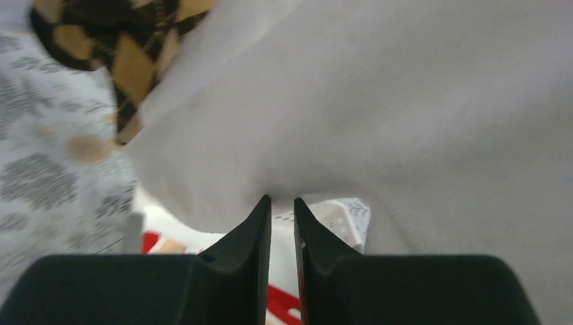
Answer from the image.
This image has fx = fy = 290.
At what distance from the camera does the point at (292, 241) appear? (Unit: mm) Roughly is fine. Tell me briefly.
Answer: In this image, the depth of the point at (292, 241) is roughly 451 millimeters.
Next, the distance between the point at (321, 244) and the point at (98, 138). (Unit: mm) Roughly is fine. Tell me briefly.
Answer: Between the point at (321, 244) and the point at (98, 138), the distance is 351 millimeters.
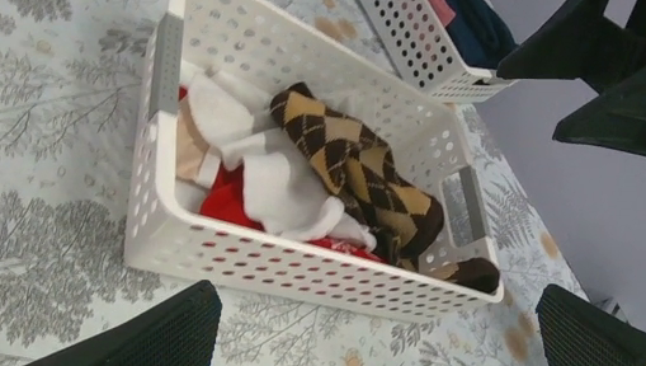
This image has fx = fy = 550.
At what distance from the camera does the point at (230, 122) appear? (Unit: mm) Roughly is fine. Tell me briefly.
Answer: In this image, the depth of the point at (230, 122) is roughly 425 millimeters.
Next, the distance between the point at (127, 239) and the point at (84, 151). (Unit: mm) Roughly is fine. Tell me briefly.
Answer: Between the point at (127, 239) and the point at (84, 151), the distance is 71 millimeters.
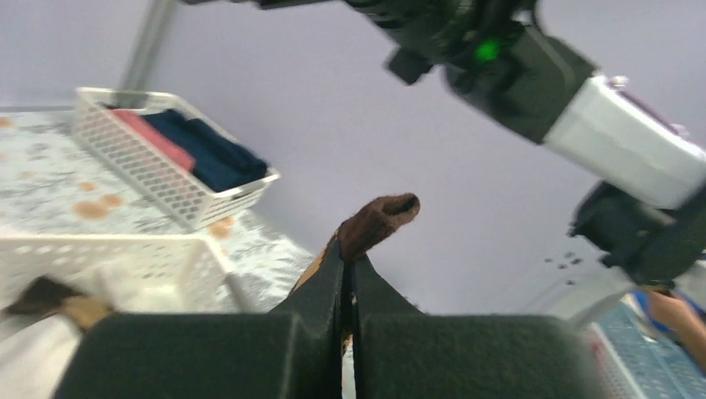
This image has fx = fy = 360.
At what distance from the camera does the point at (242, 196) appear? (Unit: mm) Roughly is fine. Tell me briefly.
Answer: In this image, the depth of the point at (242, 196) is roughly 635 millimeters.
Next, the distance between the point at (242, 196) and the point at (573, 154). (Unit: mm) Roughly is fine. Tell me briefly.
Answer: Between the point at (242, 196) and the point at (573, 154), the distance is 520 millimeters.
